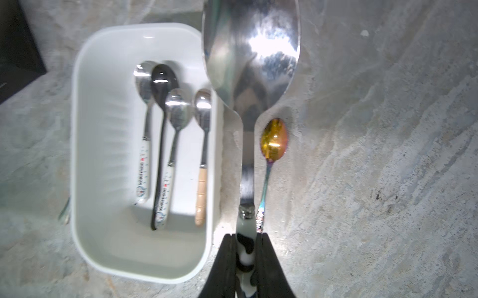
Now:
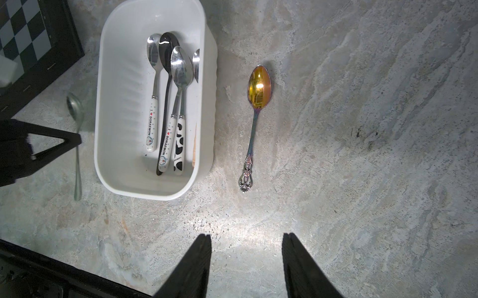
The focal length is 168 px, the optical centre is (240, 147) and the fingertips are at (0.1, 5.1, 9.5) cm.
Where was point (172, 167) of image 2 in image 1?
[171, 223]
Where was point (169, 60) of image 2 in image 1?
[164, 98]
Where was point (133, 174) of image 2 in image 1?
[120, 233]
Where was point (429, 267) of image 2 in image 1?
out of view
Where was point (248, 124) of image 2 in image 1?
[259, 176]
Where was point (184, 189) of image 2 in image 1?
[193, 271]
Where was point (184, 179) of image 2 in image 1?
[184, 236]
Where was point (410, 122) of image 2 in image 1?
[430, 188]
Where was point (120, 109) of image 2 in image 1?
[103, 155]
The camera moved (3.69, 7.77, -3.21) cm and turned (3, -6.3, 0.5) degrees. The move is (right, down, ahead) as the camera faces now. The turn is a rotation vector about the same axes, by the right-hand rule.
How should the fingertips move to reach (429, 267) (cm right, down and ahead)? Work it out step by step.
Same point in image 1: out of view, so can't triangulate
Estimated depth ≈ 18.7 cm
Right of the camera ≈ 21.1 cm
Down from the camera ≈ 12.6 cm
Offset = (right, down, depth) − fingertips = (21.1, 12.6, 18.7) − (0.1, 5.1, 9.5) = (21.0, 7.5, 9.2) cm
If I closed now, would that point be between the fingertips? no
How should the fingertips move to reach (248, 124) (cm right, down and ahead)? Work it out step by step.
Same point in image 1: (259, 176)
Lens distortion: small
Without the rotation = (259, 176) rotated by (-3, 6.3, -0.5) degrees = (279, 186)
Disparity in y = 186 − 124 = 62 px
Pixels from centre = 186 − 147 = 39 px
Depth = (focal length × move down − pixels from centre × move ahead) ÷ disparity = (168 × 7.77 − 39 × (-3.21)) ÷ 62 = (1305.36 − (-125.19)) ÷ 62 = 1430.55 ÷ 62 = 23.1 cm
Right of the camera ≈ 1.0 cm
Down from the camera ≈ -3.0 cm
Offset = (right, down, depth) − fingertips = (1.0, -3.0, 23.1) − (0.1, 5.1, 9.5) = (0.9, -8.1, 13.6) cm
If I closed now, would that point be between the fingertips? no
